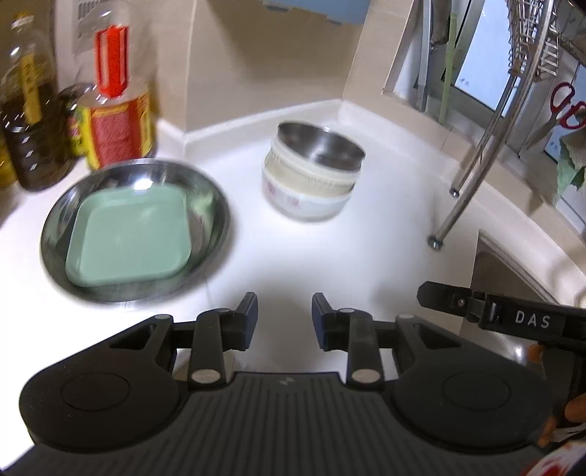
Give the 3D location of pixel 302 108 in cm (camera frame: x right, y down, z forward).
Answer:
(3.3, -26.7, 54.4)

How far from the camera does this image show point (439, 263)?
0.375 metres

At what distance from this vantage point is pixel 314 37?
1.409 ft

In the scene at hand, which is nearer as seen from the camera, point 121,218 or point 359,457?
point 359,457

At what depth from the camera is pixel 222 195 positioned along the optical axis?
0.297 m

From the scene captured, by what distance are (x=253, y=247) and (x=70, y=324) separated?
22.8cm

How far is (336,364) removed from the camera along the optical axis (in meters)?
0.239

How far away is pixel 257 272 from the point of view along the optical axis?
29.8cm

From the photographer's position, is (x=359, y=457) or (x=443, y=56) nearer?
(x=359, y=457)

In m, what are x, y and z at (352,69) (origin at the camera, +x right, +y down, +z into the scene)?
(0.169, -0.420, 0.602)

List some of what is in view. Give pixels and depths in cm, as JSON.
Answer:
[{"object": "round shiny steel plate", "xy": [216, 205], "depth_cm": 28.8}, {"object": "white desk", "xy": [300, 256], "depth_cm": 32.6}, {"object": "pale green square plastic plate", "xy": [132, 234], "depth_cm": 27.8}]

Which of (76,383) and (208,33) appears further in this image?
(208,33)

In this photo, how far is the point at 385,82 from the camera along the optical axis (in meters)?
0.573

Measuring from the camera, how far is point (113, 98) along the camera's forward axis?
0.887 feet

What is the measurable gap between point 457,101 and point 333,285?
657 millimetres

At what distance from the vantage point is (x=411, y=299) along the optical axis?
31.4 cm

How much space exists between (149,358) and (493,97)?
87.1 centimetres

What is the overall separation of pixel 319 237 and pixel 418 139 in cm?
43.0
